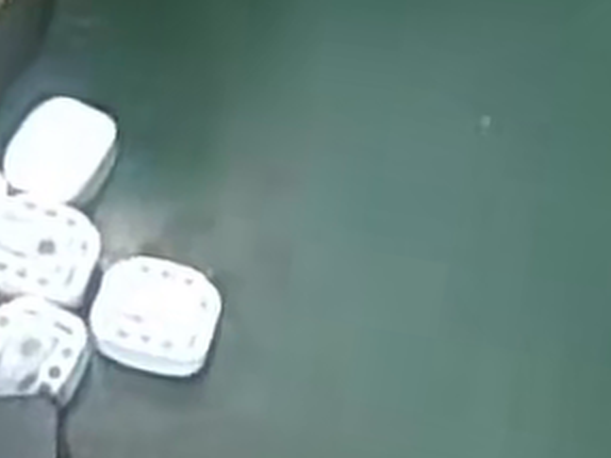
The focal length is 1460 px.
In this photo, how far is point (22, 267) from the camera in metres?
0.195

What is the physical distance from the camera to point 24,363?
7.48 inches

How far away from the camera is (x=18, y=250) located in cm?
19.6

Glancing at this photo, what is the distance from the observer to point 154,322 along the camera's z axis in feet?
0.635

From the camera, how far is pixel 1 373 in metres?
0.190

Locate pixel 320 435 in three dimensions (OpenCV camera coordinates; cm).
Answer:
(0.4, 5.7, 40.6)

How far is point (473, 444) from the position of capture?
41.0cm

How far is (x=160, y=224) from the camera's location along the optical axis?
16.27 inches

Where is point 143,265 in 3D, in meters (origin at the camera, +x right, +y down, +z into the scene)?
(-0.022, 0.005, 0.197)

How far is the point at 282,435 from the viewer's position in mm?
405

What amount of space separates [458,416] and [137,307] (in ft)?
0.766

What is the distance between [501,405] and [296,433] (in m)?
0.059

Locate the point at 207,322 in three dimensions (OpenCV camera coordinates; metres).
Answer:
(-0.013, 0.013, 0.196)

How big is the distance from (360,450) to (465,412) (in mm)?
32

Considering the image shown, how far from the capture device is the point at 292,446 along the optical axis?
0.404 metres
